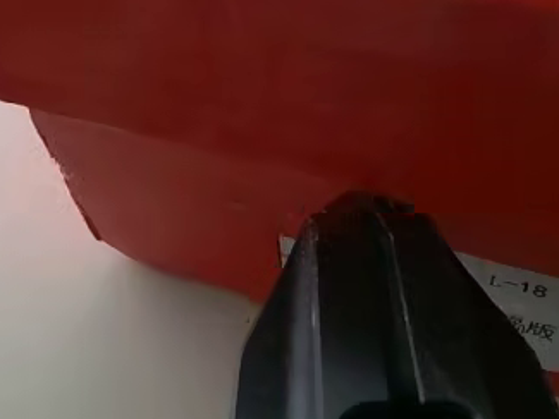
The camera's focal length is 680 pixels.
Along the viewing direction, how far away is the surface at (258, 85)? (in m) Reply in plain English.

The surface at (258, 85) sits 0.08 metres from the camera.

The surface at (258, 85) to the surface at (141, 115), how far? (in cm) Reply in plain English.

Between the surface at (258, 85) and the surface at (141, 115), the distance is 2 centimetres.

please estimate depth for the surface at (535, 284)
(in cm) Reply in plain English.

Measured from the camera, the surface at (535, 284) is 9 centimetres away.

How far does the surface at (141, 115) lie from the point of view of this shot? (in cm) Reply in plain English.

In camera coordinates, the surface at (141, 115) has a depth of 9 centimetres.

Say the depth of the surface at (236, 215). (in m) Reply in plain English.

Measured from the camera, the surface at (236, 215) is 0.11 metres away.

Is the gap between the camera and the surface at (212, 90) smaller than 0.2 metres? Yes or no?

Yes.

